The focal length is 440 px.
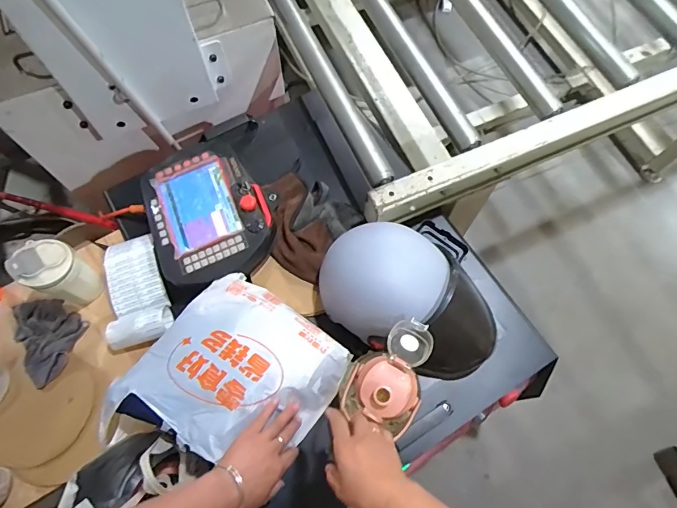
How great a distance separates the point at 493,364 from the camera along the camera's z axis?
2.581ft

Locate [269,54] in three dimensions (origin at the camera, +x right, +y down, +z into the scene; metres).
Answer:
(-0.164, -0.477, 1.044)

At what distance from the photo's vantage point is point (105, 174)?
1150 millimetres

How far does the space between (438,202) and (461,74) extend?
118.2 cm

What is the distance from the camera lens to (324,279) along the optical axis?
78.1 centimetres

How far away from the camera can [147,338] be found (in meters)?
0.805

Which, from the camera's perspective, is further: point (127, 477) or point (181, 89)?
point (181, 89)

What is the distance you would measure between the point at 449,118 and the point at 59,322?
834mm

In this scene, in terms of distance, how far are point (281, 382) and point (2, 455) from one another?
539 mm

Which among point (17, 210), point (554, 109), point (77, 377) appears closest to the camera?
point (77, 377)

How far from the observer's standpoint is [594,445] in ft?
4.235

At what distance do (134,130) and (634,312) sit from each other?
1.587 m

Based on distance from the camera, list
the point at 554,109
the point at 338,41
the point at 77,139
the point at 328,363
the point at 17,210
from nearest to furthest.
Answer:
the point at 328,363
the point at 554,109
the point at 77,139
the point at 338,41
the point at 17,210

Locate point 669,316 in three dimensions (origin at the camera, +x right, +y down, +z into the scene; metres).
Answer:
(1.083, 0.203, 1.430)

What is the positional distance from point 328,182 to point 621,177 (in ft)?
4.070

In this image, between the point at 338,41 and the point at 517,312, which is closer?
the point at 517,312

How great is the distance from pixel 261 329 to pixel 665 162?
1526 mm

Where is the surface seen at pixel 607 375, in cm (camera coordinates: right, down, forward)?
(81.9, 36.9, 133.1)

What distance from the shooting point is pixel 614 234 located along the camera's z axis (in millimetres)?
1563

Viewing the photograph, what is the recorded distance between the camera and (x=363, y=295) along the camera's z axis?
0.751 meters

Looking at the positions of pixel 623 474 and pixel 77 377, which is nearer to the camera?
pixel 77 377

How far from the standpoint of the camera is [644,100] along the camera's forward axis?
894mm

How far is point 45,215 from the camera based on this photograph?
4.901 feet
